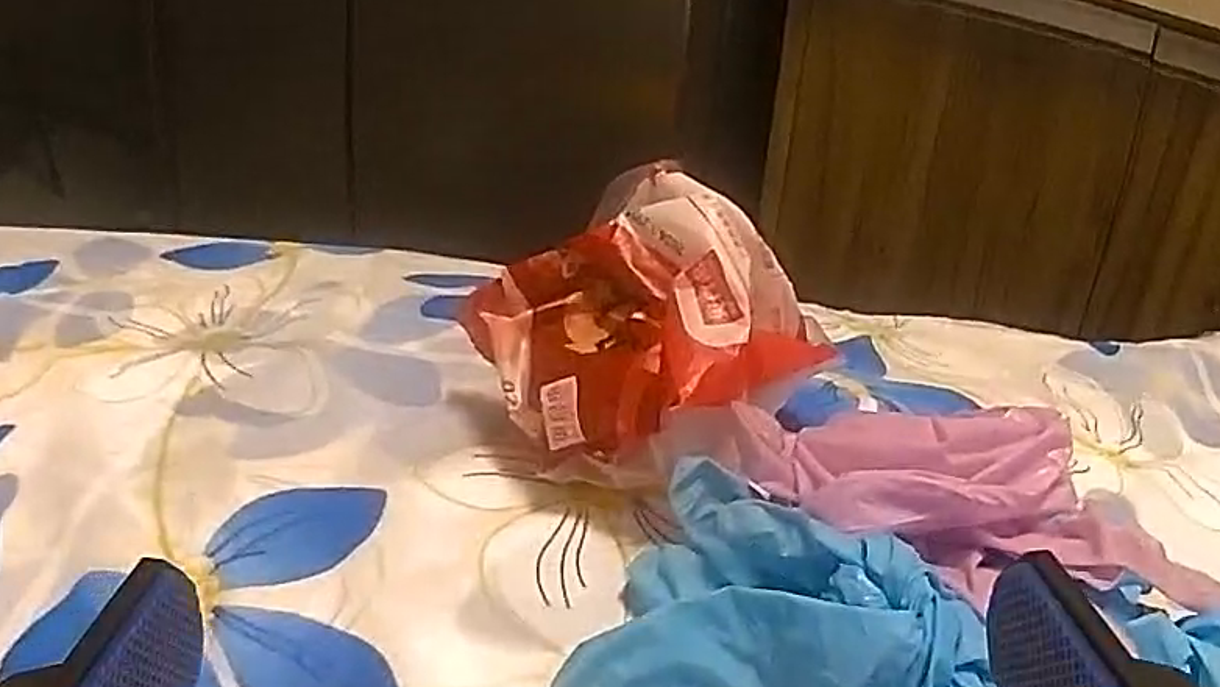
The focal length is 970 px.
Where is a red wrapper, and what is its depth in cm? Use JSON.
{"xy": [673, 305], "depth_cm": 23.5}
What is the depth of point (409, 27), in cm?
85.1
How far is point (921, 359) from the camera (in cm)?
36.7
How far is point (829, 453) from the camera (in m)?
0.217
